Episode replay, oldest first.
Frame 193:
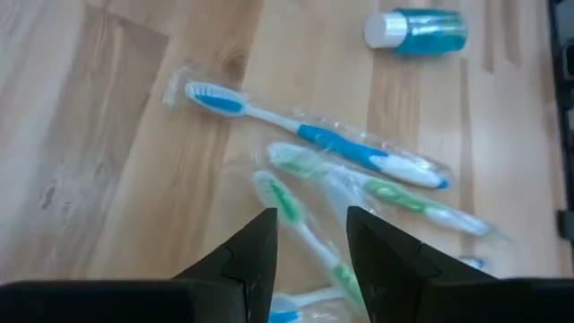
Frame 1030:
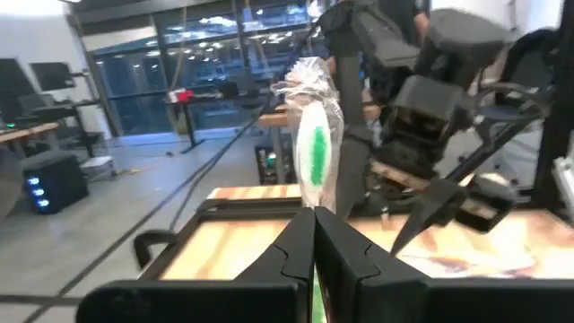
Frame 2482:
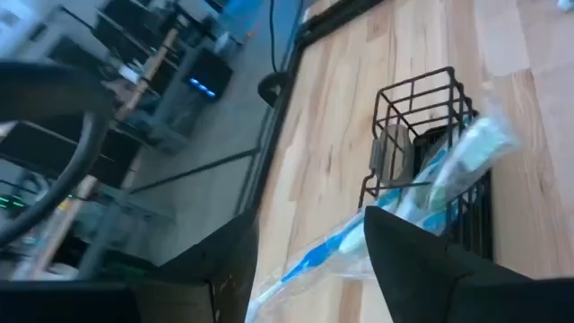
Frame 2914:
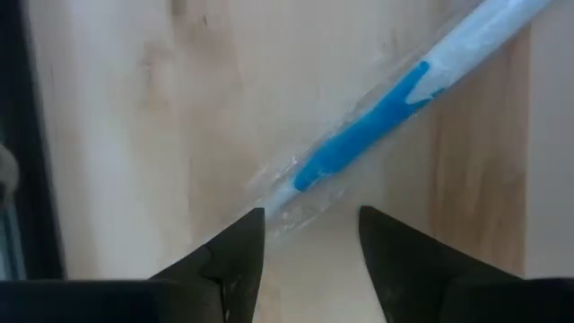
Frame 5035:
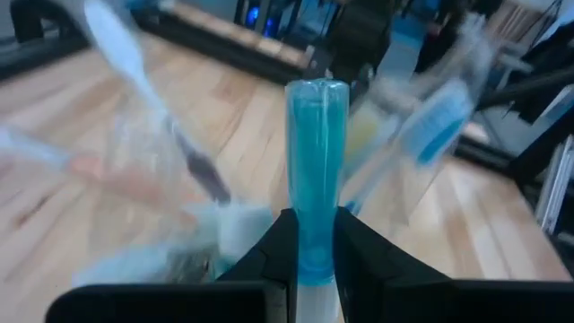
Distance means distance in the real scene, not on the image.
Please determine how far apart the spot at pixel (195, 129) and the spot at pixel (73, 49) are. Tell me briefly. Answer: roughly 21.3cm
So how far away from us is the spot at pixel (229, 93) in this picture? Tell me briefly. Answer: Around 43.8cm.
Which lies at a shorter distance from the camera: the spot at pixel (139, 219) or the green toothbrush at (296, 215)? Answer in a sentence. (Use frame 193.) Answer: That's the spot at pixel (139, 219).
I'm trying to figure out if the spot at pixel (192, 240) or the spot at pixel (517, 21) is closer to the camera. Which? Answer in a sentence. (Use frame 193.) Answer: That's the spot at pixel (192, 240).
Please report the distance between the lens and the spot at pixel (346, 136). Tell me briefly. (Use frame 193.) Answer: Around 18.9cm.
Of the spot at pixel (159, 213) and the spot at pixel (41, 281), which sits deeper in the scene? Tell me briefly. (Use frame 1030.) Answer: Probably the spot at pixel (159, 213).
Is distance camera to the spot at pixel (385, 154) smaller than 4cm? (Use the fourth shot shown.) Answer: no
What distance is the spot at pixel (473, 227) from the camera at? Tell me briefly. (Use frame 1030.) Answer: Close to 27.1cm.
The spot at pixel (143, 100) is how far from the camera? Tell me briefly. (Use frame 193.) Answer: Somewhere near 14.4cm.
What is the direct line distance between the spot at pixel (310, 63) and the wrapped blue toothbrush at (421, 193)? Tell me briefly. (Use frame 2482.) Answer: About 51.3cm, straight-line.
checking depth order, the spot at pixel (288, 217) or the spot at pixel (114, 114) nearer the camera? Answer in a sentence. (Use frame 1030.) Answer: It looks like the spot at pixel (288, 217) is nearer.
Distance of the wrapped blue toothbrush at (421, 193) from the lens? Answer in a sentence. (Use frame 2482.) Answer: It's about 21.6cm away.
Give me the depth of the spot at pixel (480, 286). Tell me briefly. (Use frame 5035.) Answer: About 3.5cm from the camera.
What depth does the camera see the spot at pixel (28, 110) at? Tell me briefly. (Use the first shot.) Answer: 12.5cm or so.
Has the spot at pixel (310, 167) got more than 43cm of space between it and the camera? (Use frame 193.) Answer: no
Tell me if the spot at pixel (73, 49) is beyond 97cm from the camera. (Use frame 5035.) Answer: no
